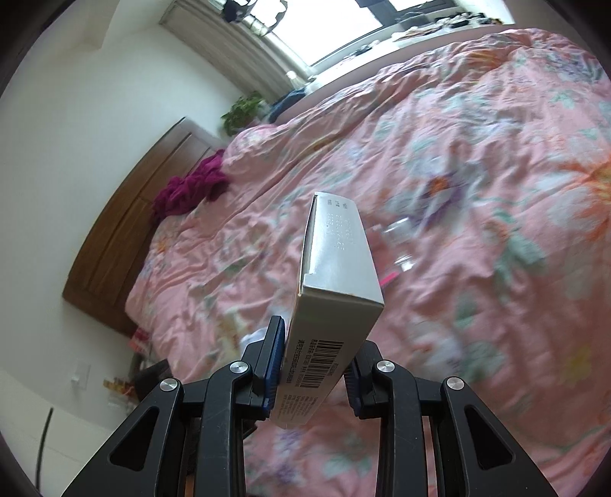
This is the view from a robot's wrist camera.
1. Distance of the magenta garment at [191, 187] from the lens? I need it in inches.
Maybe 37.9 inches.
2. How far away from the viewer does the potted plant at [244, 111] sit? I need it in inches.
About 61.1 inches.
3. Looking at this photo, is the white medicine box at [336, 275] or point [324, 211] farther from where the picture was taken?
Point [324, 211] sits farther back.
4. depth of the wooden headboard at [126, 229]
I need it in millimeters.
Maybe 1014 millimeters.
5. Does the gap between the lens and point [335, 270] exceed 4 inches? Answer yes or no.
no
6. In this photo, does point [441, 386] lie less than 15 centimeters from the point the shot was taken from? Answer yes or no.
yes
